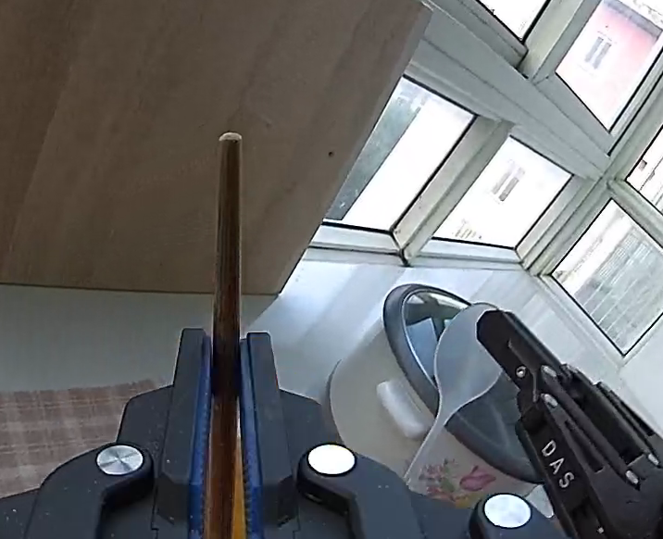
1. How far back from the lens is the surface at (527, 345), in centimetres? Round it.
25 cm
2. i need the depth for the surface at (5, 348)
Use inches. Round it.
17 in
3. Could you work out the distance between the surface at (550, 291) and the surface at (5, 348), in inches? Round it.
63 in
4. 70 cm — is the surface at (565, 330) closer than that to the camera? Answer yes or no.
no
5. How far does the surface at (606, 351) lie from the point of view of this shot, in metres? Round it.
1.57 m
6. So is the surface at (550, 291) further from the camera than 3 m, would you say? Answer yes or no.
no
